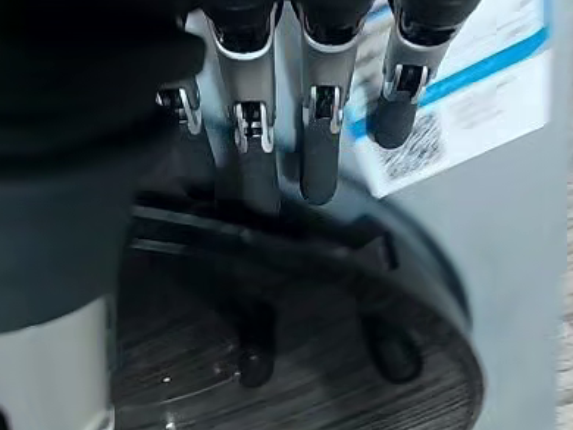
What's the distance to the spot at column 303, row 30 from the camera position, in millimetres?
132 millimetres
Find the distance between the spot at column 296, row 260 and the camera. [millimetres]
174 millimetres
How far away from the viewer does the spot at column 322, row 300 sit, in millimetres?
195 millimetres
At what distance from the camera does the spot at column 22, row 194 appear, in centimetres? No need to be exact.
5 centimetres
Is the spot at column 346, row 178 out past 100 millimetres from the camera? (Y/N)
Y
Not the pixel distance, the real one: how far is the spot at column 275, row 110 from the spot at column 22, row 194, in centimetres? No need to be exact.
11 centimetres
